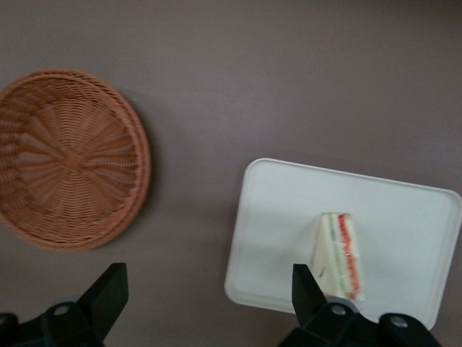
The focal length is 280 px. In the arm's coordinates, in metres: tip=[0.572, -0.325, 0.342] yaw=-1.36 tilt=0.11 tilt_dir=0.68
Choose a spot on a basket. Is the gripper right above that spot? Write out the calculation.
Basket: pixel (68, 160)
Spot straight below the gripper: (234, 194)
Error right in the picture ≈ -0.288 m
Error up in the picture ≈ 0.063 m
Picture right, in the arm's axes = (cos(yaw), sin(yaw)) = (cos(-1.36), sin(-1.36)) = (0.209, -0.978)
Picture up, in the arm's axes = (-sin(yaw), cos(yaw)) = (0.978, 0.209)
Move = error right · picture right + error up · picture up = -0.288 · (0.209, -0.978) + 0.063 · (0.978, 0.209) = (0.001, 0.295) m
New position = tip + move = (0.572, -0.325) + (0.001, 0.295) = (0.573, -0.030) m
Length of the move = √(0.001² + 0.295²) = 0.295 m
Lined up (within 0.02 m)? 0.295 ≥ 0.02, so no
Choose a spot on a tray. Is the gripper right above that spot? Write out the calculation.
Tray: pixel (282, 217)
Spot straight below the gripper: (234, 194)
Error right in the picture ≈ 0.085 m
Error up in the picture ≈ -0.043 m
Picture right, in the arm's axes = (cos(yaw), sin(yaw)) = (cos(-1.36), sin(-1.36)) = (0.209, -0.978)
Picture up, in the arm's axes = (-sin(yaw), cos(yaw)) = (0.978, 0.209)
Move = error right · picture right + error up · picture up = 0.085 · (0.209, -0.978) + (-0.043) · (0.978, 0.209) = (-0.024, -0.092) m
New position = tip + move = (0.572, -0.325) + (-0.024, -0.092) = (0.548, -0.417) m
Length of the move = √((-0.024)² + (-0.092)²) = 0.095 m
Lined up (within 0.02 m)? 0.095 ≥ 0.02, so no
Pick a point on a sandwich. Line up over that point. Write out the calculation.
Sandwich: pixel (341, 253)
Spot straight below the gripper: (234, 194)
Error right in the picture ≈ 0.169 m
Error up in the picture ≈ -0.087 m
Picture right, in the arm's axes = (cos(yaw), sin(yaw)) = (cos(-1.36), sin(-1.36)) = (0.209, -0.978)
Picture up, in the arm's axes = (-sin(yaw), cos(yaw)) = (0.978, 0.209)
Move = error right · picture right + error up · picture up = 0.169 · (0.209, -0.978) + (-0.087) · (0.978, 0.209) = (-0.050, -0.183) m
New position = tip + move = (0.572, -0.325) + (-0.050, -0.183) = (0.522, -0.508) m
Length of the move = √((-0.050)² + (-0.183)²) = 0.190 m
Already lined up (within 0.02 m)? 0.190 ≥ 0.02, so no
